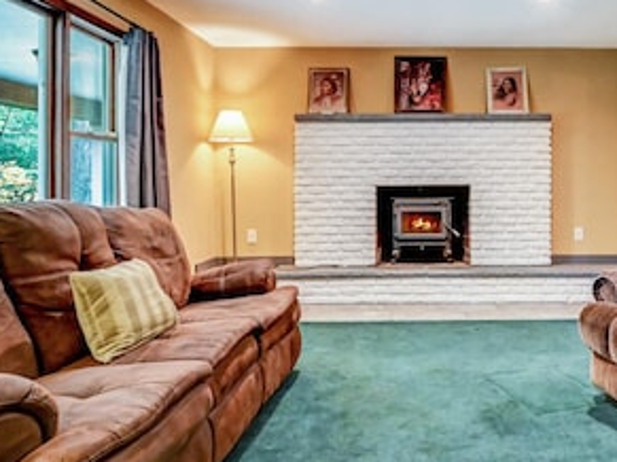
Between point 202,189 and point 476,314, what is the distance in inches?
103

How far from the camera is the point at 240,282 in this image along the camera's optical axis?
3.09 metres

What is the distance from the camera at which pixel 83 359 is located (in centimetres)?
232

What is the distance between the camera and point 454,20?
393 centimetres

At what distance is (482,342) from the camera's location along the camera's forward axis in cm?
343

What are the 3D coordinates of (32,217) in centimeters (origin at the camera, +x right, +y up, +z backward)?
(-100, 7, -233)

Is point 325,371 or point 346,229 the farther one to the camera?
point 346,229

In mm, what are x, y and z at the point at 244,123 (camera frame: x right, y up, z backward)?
(-499, 970, -4899)

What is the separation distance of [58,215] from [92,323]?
19.2 inches

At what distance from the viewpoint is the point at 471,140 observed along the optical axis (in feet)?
15.3

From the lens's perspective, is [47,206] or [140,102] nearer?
[47,206]

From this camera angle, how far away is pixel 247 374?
8.02 ft

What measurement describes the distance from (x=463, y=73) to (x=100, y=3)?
296 cm

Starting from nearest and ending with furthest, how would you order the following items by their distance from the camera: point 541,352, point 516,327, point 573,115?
point 541,352, point 516,327, point 573,115

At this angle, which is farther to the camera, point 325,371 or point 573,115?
point 573,115

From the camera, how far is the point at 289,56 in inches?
199

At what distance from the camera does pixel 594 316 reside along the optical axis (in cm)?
230

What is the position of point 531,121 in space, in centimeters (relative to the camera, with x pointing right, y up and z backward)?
(208, 101, -454)

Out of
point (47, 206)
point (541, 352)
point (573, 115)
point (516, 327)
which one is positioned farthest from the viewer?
point (573, 115)

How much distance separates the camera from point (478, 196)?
4702 millimetres

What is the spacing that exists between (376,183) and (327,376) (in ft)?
7.39

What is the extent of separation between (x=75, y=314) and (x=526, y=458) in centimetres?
181

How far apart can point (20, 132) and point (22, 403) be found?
2146mm
